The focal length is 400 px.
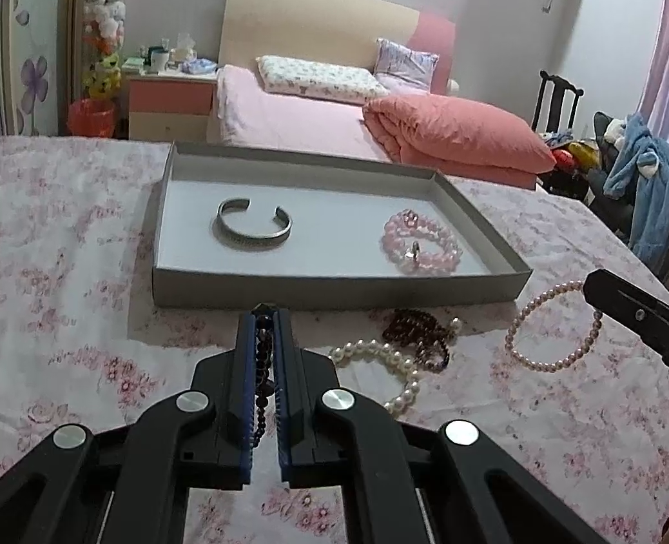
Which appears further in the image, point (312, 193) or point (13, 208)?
point (312, 193)

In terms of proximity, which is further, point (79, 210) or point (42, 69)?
point (42, 69)

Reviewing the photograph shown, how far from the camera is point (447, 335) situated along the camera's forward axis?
297 mm

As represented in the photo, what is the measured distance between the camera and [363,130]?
1.597 m

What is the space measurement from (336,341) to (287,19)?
2.156 m

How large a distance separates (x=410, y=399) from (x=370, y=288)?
85 millimetres

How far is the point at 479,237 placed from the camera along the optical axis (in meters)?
0.413

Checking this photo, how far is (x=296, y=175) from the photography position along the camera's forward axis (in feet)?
1.396

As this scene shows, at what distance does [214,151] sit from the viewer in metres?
0.387

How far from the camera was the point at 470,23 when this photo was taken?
7.291 ft

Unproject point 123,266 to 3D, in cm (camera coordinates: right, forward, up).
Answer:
(-15.4, 26.4, 0.1)

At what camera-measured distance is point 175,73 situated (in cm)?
167.5

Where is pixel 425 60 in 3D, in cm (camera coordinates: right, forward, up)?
(60.7, 216.2, 126.4)

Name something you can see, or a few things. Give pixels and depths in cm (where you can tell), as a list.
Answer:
- pink pearl bracelet (553, 327)
- tray (333, 292): 27.5 cm
- pink bead bracelet (421, 242)
- silver cuff (254, 224): 34.9 cm

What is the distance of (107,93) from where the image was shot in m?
1.676

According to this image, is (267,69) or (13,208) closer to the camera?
(13,208)

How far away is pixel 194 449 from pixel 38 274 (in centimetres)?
24.4

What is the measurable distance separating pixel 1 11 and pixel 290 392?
5.369ft
